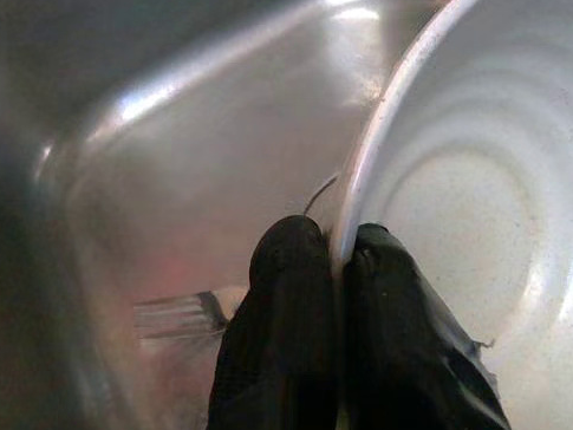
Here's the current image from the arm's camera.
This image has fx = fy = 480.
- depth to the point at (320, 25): 13 inches.
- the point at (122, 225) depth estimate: 10 inches.
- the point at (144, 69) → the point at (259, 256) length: 10 inches.
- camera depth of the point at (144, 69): 11 inches.
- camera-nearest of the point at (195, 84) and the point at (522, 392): The point at (522, 392).
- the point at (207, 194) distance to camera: 11 inches.
